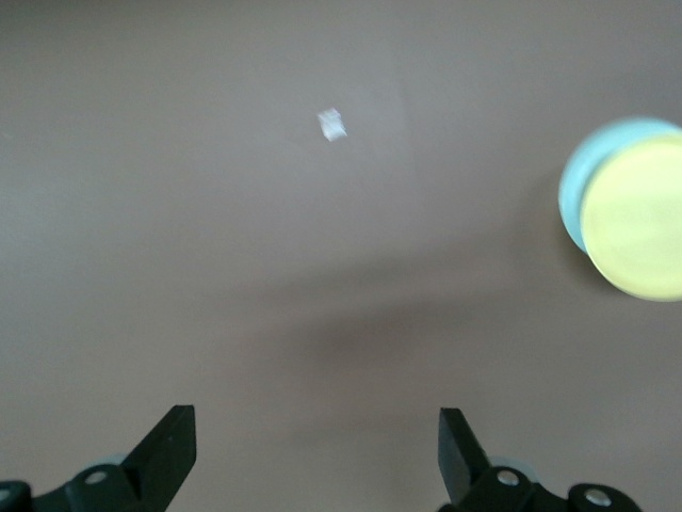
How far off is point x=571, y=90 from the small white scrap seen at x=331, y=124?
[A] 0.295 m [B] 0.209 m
[A] 0.295 m
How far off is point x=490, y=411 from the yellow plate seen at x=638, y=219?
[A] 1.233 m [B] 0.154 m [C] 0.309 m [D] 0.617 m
[C] 0.309 m
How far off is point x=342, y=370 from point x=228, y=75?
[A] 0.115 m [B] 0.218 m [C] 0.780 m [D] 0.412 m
[D] 0.412 m
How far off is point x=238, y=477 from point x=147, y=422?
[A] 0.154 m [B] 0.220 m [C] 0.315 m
[A] 0.154 m
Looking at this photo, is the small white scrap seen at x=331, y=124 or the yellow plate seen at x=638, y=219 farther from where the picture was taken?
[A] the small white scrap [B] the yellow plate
[A] the small white scrap
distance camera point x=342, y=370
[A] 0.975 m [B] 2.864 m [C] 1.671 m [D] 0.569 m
[D] 0.569 m
